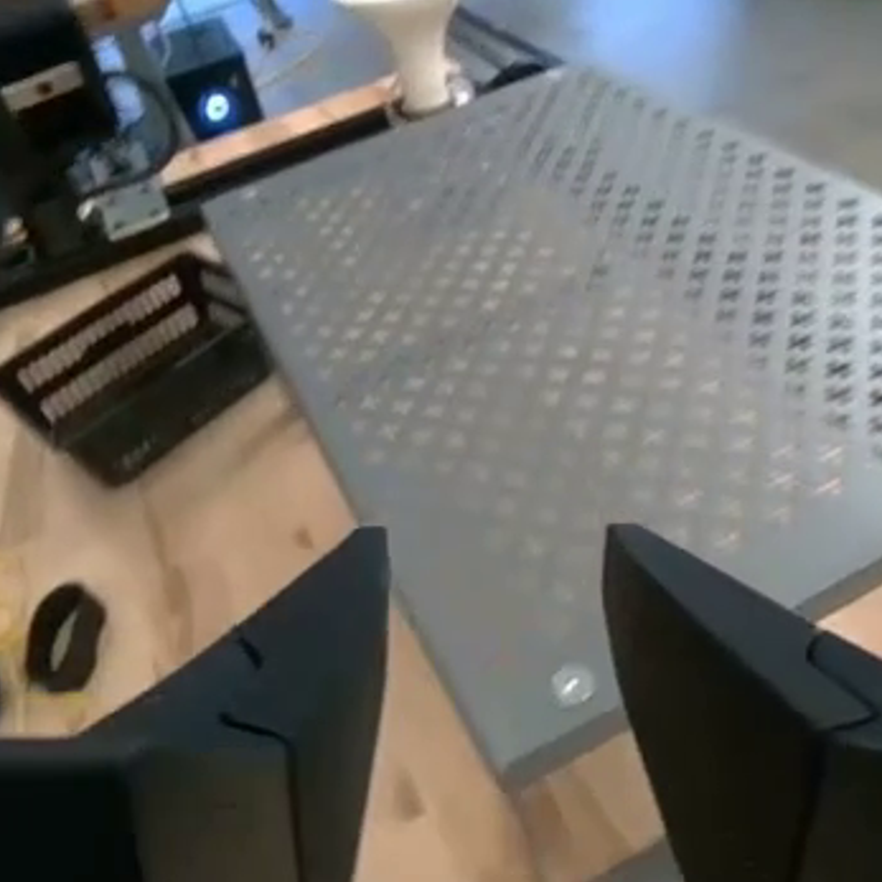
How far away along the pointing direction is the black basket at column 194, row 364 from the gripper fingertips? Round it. 35 centimeters
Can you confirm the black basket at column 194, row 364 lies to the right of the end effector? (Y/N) N
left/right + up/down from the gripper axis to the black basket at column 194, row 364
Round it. left by 15 centimeters, down by 7 centimeters
